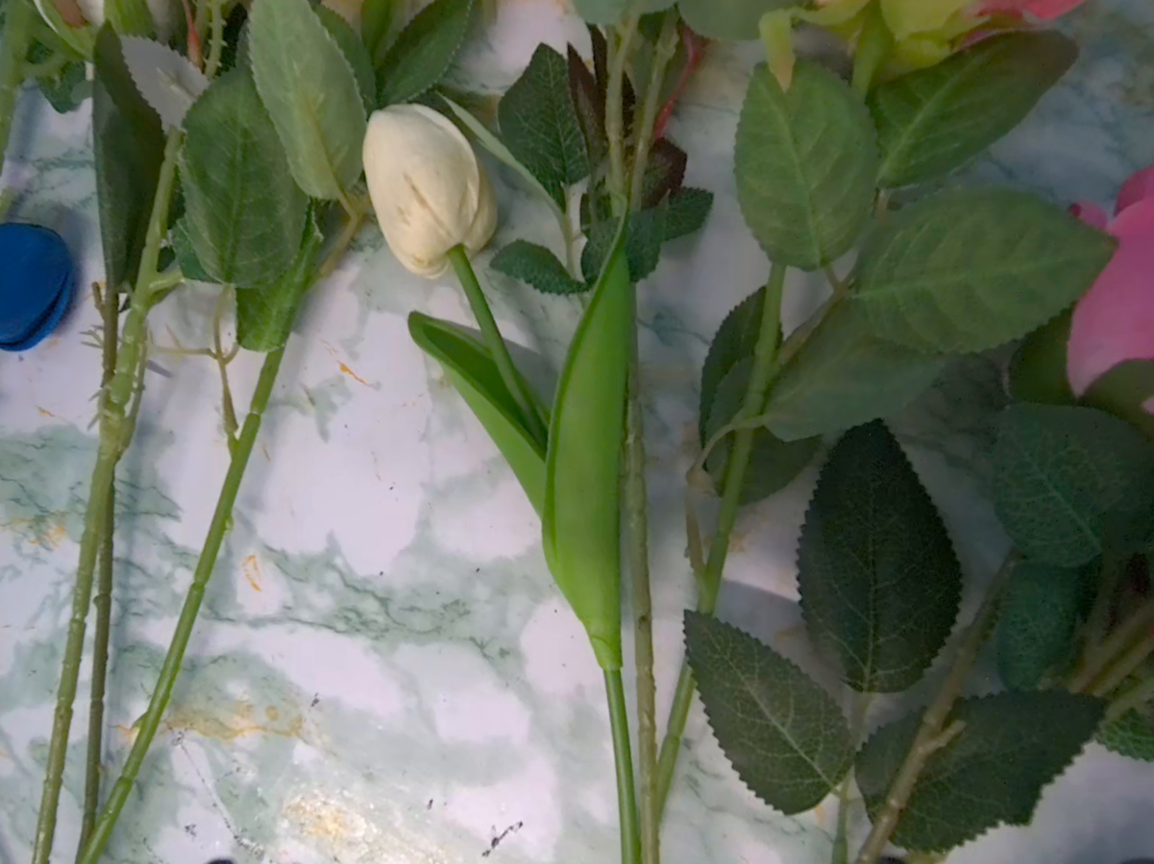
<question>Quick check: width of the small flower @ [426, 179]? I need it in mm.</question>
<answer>Roughly 33 millimetres</answer>
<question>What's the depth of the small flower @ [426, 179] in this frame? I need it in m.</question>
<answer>Roughly 0.180 metres</answer>
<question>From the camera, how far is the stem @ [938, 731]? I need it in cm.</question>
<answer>Roughly 16.0 centimetres</answer>
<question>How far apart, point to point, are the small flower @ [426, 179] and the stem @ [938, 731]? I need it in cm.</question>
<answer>Roughly 19.1 centimetres</answer>
